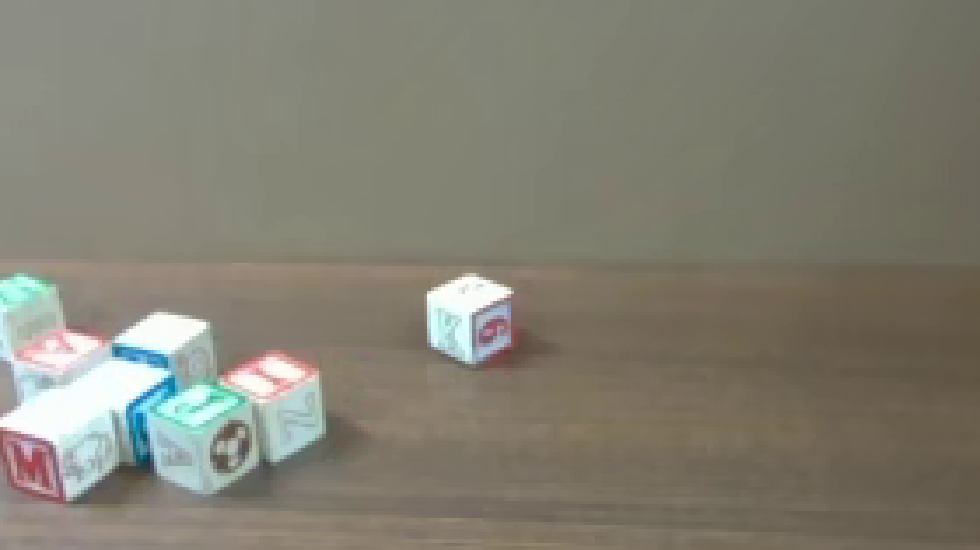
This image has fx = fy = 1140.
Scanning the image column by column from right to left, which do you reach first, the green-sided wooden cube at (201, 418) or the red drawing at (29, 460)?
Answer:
the green-sided wooden cube
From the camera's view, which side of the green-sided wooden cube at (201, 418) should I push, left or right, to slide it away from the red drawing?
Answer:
left
